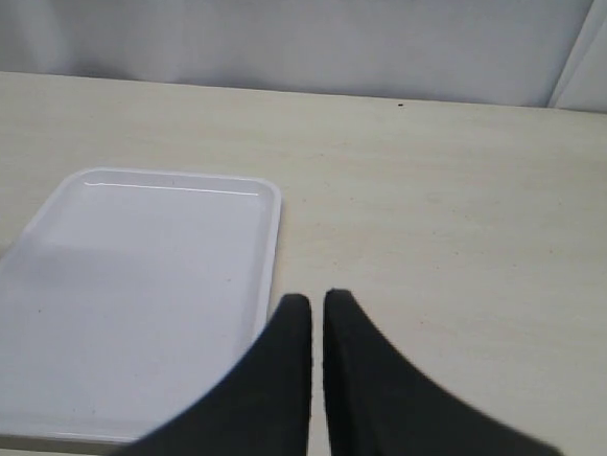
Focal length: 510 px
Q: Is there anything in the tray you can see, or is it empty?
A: It's empty
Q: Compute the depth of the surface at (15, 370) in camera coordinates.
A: About 32.9 cm.
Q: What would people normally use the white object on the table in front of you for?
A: Holding or carrying items
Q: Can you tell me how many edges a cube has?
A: Twelve
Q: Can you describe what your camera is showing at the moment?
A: A shallow white tray sits on the left of a pale wooden tabletop, with dark gripper fingers reaching in from the bottom and a greyish-white surface behind the table.
